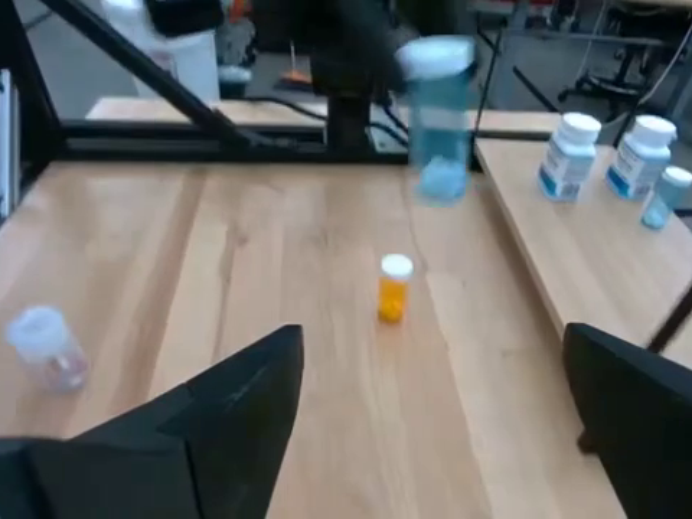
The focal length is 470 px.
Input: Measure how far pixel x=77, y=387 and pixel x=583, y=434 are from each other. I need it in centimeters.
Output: That's roughly 37.2 cm.
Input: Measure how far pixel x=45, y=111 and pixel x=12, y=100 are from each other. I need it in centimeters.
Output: That's roughly 3.5 cm.
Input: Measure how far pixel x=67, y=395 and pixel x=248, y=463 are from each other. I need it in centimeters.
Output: That's roughly 33.8 cm.
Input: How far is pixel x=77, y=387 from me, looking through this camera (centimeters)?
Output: It's roughly 35.7 cm from the lens.
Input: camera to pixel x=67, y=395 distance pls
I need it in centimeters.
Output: 35.2 cm from the camera.
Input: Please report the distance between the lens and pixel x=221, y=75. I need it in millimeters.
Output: Around 2706 mm.
